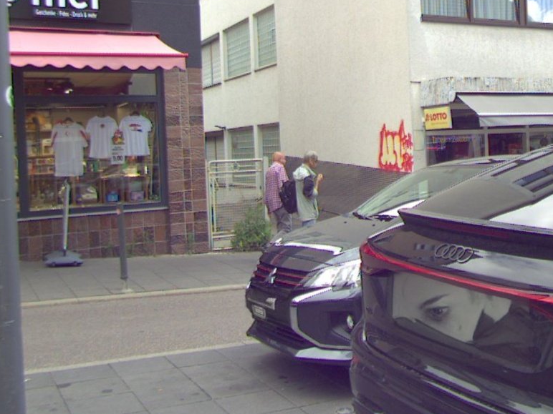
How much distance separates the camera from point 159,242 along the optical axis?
12.2m

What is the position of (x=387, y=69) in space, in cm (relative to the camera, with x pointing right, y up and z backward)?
(234, 282, -1462)

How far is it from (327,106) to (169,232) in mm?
6587

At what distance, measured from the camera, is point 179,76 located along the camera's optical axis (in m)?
12.0

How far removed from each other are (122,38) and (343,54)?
663 cm

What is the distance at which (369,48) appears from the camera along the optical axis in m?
15.2

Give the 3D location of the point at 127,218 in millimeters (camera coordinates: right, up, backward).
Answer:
(-2397, -159, -11976)

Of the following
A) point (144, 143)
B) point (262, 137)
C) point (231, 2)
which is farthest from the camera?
point (231, 2)

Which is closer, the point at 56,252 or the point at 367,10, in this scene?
the point at 56,252

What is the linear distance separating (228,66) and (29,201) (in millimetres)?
14639

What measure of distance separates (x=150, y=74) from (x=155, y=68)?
14 centimetres

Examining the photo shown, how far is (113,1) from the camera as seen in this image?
1145cm

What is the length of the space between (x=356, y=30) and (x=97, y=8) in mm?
6268

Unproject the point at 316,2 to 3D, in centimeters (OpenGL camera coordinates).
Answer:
(102, 492, -1734)

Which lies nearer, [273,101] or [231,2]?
[273,101]

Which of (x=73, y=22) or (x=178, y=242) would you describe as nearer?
(x=73, y=22)

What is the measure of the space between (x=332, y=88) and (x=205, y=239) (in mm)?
6074

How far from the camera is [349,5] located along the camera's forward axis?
15.8 metres

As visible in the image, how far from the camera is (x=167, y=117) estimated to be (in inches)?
471

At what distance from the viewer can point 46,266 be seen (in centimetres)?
1050

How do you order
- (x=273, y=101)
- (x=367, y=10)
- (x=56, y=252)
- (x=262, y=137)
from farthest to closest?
(x=262, y=137)
(x=273, y=101)
(x=367, y=10)
(x=56, y=252)

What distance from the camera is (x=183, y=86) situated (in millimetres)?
12014

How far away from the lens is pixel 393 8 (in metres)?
14.1
